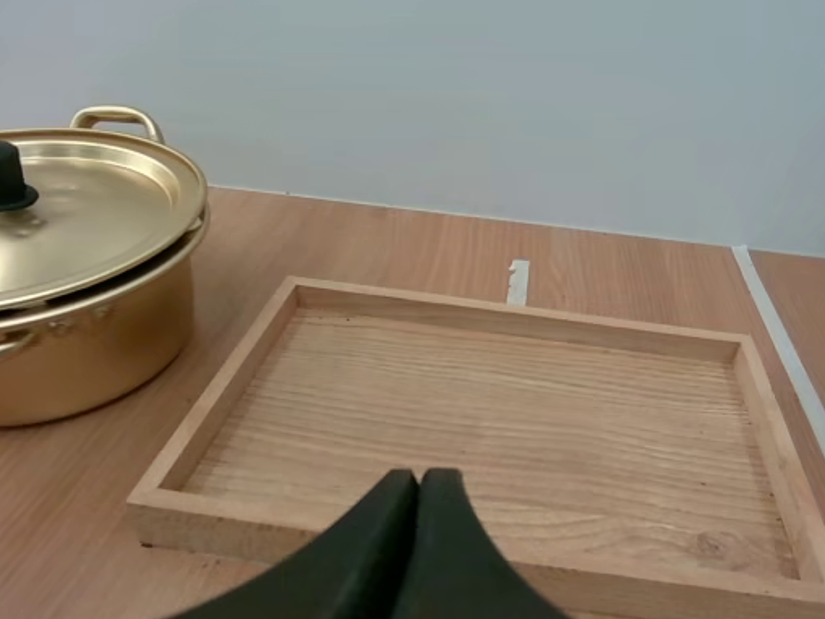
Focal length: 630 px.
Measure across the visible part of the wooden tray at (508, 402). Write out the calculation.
Real size: about 26.0 cm
Opposite edges: (189, 410), (811, 493)
Size in the image = sqrt((811 - 189)^2 + (493 - 410)^2) = 628 px
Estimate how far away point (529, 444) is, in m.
0.285
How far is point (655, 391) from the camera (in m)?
0.321
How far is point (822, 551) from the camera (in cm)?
23.1
